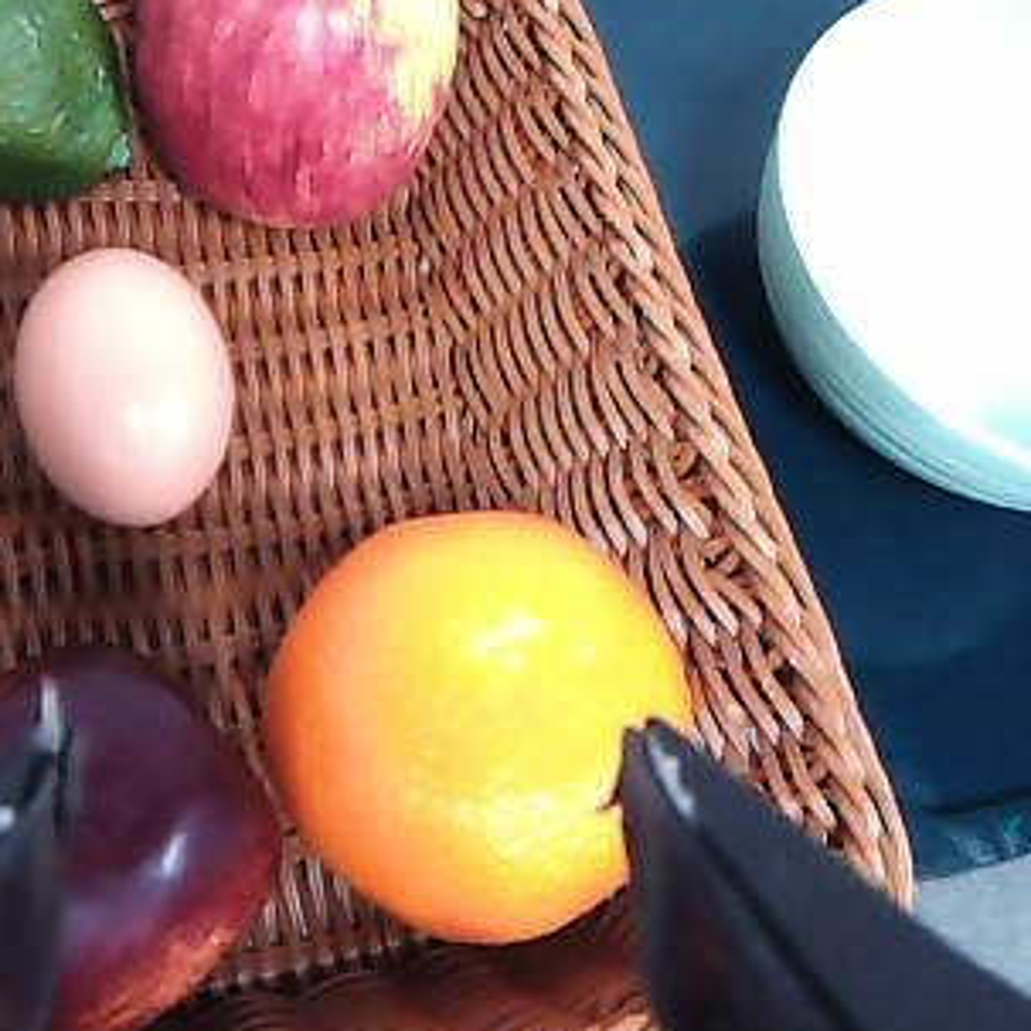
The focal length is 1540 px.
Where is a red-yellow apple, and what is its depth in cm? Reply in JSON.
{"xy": [297, 18], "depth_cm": 30.9}
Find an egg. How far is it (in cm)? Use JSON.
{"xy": [124, 369], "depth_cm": 30.1}
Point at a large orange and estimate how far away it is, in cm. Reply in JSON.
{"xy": [464, 672], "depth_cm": 26.4}
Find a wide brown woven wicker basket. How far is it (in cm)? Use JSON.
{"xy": [484, 348], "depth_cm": 35.4}
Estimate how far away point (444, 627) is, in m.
0.268
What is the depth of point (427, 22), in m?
0.322
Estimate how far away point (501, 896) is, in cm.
26.2
